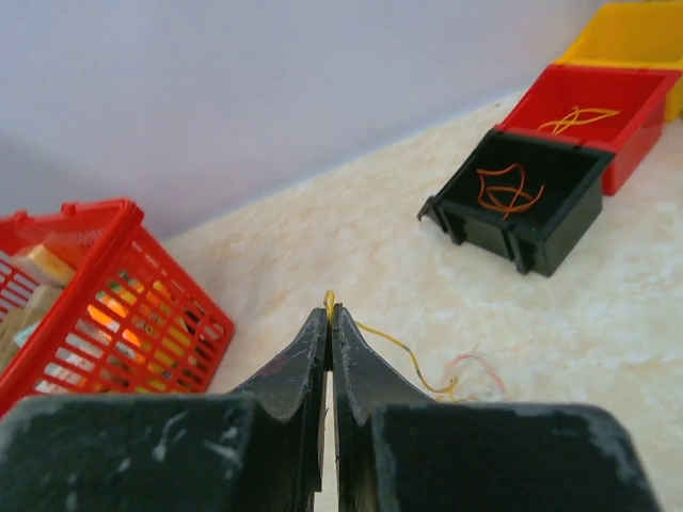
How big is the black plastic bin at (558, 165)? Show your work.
Physical span: about 16.3 cm
Edges: (462, 166), (590, 224)
Apparent span = sqrt((590 - 462)^2 + (224 - 166)^2) = 141 px
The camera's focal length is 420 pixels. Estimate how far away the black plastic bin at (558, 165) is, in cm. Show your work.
Depth = focal length * physical span / apparent span = 420 * 16.3 / 141 = 48.6 cm
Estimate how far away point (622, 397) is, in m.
0.34
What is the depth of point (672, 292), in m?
0.37
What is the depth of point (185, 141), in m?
0.71
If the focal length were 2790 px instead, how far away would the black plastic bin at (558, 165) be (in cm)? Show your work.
Depth = focal length * physical span / apparent span = 2790 * 16.3 / 141 = 322.5 cm
